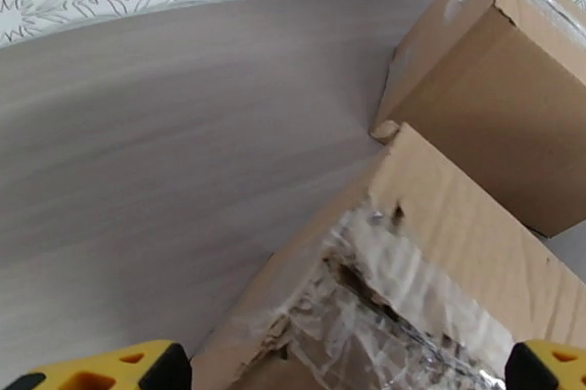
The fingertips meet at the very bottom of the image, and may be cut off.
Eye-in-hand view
the depth at the cardboard box at [504, 76]?
27.5cm.
Compute the x-y correction (gripper frame, no approach) needed to point the gripper at the cardboard box at [504, 76].
10.7cm to the right and 1.0cm up.
